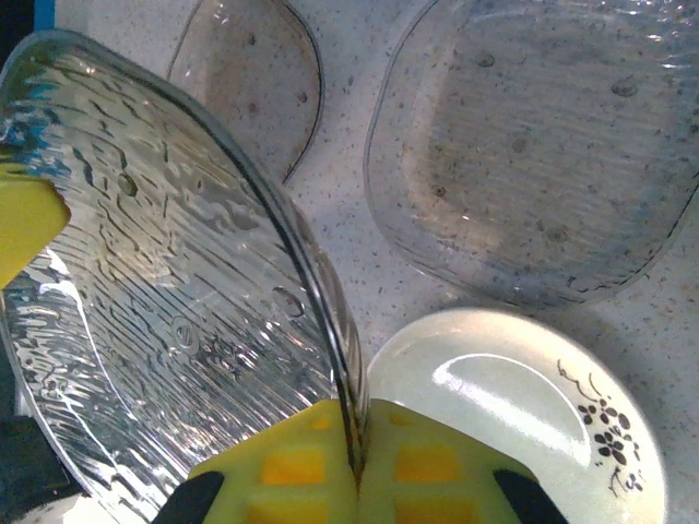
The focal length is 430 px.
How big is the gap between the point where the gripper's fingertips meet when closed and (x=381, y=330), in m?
0.168

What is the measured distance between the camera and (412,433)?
74 millimetres

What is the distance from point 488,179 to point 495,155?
0.47 inches

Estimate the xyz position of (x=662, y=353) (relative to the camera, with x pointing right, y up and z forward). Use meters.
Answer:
(0.133, -0.037, 0.181)

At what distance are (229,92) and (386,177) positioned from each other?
145 millimetres

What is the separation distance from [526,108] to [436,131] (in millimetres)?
46

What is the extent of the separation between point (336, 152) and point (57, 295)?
16.6 centimetres

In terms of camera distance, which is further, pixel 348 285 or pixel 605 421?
pixel 348 285

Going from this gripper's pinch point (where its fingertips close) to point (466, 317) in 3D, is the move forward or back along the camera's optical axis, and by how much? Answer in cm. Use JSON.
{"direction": "forward", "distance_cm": 12.2}

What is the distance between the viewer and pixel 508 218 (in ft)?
0.688

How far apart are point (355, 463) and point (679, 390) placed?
0.181 m

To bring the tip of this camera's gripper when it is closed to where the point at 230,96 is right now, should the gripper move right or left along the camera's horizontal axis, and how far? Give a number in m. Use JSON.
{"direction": "left", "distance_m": 0.088}

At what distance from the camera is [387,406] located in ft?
0.285

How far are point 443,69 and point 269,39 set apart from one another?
12.9cm

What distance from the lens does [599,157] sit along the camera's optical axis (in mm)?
185

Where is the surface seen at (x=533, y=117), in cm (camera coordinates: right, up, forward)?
(8.5, 6.9, 19.7)

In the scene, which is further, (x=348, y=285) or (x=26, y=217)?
(x=348, y=285)

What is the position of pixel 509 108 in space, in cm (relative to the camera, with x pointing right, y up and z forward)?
(7.6, 7.5, 20.3)

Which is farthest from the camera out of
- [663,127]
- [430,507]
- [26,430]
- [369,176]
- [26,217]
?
[26,430]

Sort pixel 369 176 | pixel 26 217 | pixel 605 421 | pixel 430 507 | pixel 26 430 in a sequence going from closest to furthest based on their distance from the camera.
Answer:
1. pixel 430 507
2. pixel 26 217
3. pixel 605 421
4. pixel 369 176
5. pixel 26 430

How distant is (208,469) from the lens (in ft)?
0.208

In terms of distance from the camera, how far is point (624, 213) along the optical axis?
18.2cm

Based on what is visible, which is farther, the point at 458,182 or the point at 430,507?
the point at 458,182

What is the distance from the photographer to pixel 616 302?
0.188 m

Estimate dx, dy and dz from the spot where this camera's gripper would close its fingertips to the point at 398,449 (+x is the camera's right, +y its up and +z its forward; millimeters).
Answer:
(6, 5, -23)

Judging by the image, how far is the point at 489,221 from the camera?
215 millimetres

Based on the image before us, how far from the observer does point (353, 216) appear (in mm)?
261
